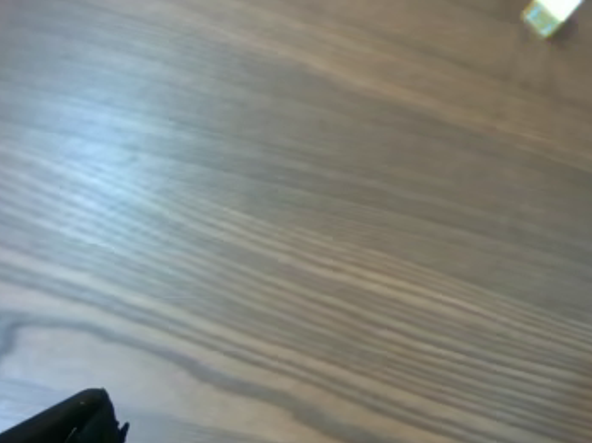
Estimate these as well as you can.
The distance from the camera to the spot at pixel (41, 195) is 42.4 cm.
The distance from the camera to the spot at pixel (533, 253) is 42.3 cm.
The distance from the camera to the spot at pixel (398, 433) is 40.5 cm.
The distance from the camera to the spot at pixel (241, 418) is 40.6 cm.
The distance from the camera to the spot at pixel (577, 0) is 42.1 cm.
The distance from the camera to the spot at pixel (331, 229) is 42.4 cm.
